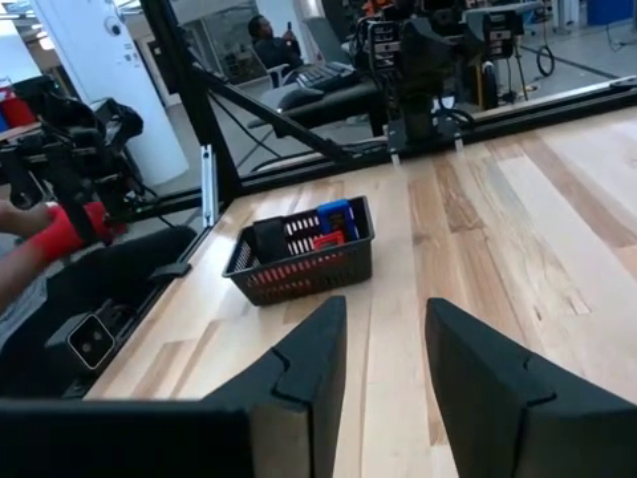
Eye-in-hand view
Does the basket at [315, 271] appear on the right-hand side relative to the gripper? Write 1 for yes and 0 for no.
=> 0
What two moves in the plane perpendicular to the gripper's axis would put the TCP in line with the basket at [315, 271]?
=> left 1.7 inches, down 4.9 inches
